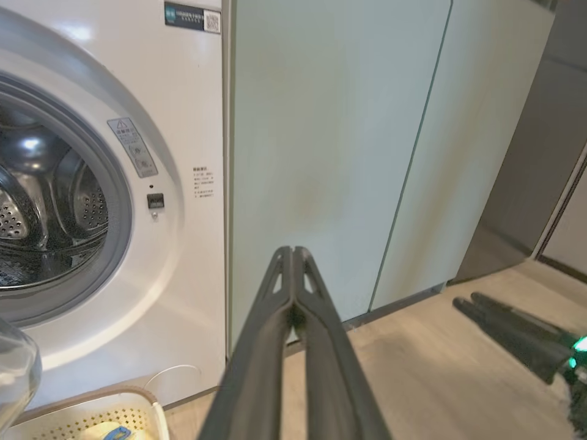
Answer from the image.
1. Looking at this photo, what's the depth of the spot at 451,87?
58.8 cm.
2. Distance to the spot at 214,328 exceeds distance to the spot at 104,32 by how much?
22.8 cm.
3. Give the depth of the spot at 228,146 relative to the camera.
40.7 cm.
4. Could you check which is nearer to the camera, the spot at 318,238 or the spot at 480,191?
The spot at 318,238.
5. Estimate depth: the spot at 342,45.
42.9 cm.
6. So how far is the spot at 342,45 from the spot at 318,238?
31.8 cm.
